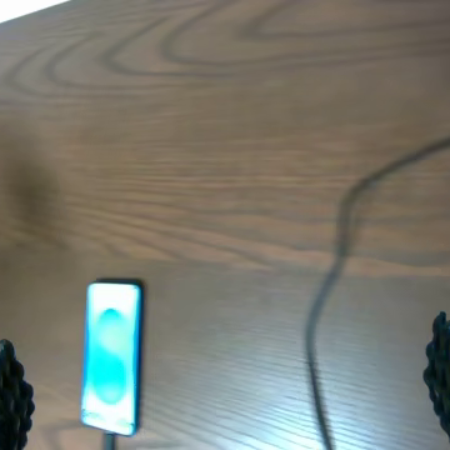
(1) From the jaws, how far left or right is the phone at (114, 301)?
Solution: Around 11.1 cm to the left.
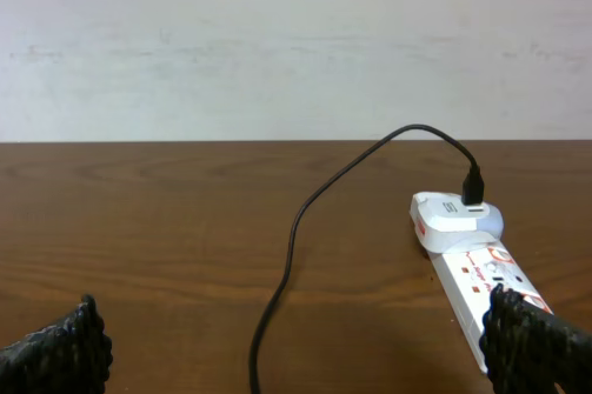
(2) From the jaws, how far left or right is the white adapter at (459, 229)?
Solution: Around 14.2 cm to the right.
